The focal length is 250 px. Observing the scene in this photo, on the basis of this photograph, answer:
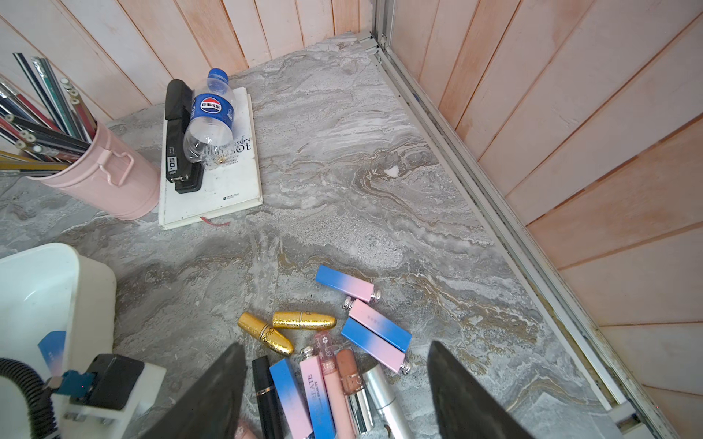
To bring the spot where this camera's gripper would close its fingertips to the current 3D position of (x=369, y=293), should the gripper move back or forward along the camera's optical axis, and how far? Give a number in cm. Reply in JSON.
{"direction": "forward", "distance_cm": 19.2}

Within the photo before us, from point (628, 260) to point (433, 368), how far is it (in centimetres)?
31.5

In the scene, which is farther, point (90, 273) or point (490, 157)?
point (490, 157)

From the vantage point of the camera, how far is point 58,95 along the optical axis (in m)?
0.251

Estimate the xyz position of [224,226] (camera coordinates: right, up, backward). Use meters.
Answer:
(-0.165, -0.014, -0.360)

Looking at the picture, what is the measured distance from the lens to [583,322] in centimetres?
30.1

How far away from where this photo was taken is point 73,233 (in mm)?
383

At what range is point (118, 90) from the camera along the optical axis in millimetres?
447

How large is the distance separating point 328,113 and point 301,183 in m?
0.135

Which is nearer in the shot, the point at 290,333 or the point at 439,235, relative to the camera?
the point at 290,333

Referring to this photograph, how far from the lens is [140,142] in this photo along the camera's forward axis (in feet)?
1.459

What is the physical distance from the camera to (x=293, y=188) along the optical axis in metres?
0.375

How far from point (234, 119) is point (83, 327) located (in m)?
0.323

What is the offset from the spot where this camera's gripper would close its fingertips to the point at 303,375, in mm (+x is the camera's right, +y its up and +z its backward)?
(-37, -108, -168)

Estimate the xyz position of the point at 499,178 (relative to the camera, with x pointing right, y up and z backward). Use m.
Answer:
(0.252, 0.055, -0.379)

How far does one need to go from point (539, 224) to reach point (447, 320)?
19.0 centimetres

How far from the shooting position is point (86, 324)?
0.273 m

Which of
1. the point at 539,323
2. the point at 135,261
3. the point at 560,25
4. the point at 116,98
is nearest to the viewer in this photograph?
the point at 560,25

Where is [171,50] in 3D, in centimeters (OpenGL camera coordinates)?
(-29.1, 27.4, -43.2)

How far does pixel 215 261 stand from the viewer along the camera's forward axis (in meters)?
0.342

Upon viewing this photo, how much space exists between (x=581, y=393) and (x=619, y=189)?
0.196 m

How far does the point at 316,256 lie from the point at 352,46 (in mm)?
405

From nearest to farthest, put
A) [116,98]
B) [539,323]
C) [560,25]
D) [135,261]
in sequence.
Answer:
[560,25], [539,323], [135,261], [116,98]

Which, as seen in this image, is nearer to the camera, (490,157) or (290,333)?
(290,333)

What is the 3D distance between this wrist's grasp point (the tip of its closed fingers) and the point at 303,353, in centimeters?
20.6

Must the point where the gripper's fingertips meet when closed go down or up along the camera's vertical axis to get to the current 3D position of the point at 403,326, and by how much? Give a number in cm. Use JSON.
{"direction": "down", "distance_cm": 7.0}

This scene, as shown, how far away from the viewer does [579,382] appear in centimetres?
25.4
